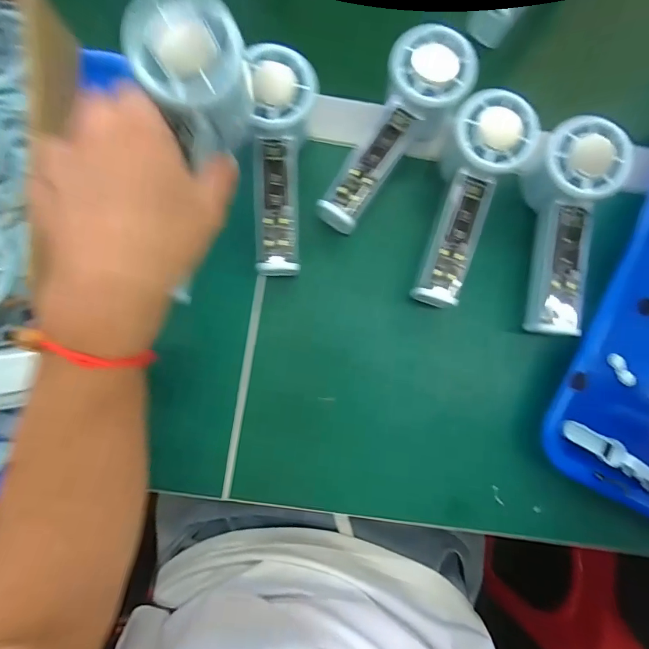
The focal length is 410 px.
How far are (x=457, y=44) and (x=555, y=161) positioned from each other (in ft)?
0.351

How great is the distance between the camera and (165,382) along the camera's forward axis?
297 millimetres

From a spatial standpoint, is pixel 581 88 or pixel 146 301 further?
pixel 581 88

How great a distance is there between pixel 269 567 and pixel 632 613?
1.903ft

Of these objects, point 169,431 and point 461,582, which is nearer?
point 169,431

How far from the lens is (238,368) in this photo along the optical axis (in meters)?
0.323

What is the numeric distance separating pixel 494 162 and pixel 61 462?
317 millimetres

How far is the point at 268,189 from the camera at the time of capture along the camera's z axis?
0.974 feet

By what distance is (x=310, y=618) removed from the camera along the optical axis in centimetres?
27.8

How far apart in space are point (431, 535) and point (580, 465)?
0.166m

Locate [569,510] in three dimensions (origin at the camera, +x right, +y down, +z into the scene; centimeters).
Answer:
(18.5, 14.1, 30.7)

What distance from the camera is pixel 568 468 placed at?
0.305 meters

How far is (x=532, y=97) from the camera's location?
1.101 metres

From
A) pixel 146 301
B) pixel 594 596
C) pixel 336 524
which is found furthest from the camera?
pixel 594 596

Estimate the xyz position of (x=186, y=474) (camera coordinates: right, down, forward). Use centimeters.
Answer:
(-10.2, 11.1, 30.2)

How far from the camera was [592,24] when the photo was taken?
35.83 inches

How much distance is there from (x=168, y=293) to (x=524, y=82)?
1.259 meters

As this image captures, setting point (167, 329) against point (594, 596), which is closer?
point (167, 329)

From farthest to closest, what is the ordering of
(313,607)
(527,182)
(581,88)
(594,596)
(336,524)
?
(581,88)
(594,596)
(336,524)
(527,182)
(313,607)

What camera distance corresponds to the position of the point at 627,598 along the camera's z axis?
59.0cm

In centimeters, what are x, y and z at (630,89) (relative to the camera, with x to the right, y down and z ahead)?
(67.6, -51.9, 90.1)

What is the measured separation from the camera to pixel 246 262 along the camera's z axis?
12.64 inches

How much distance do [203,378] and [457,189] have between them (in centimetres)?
23.8
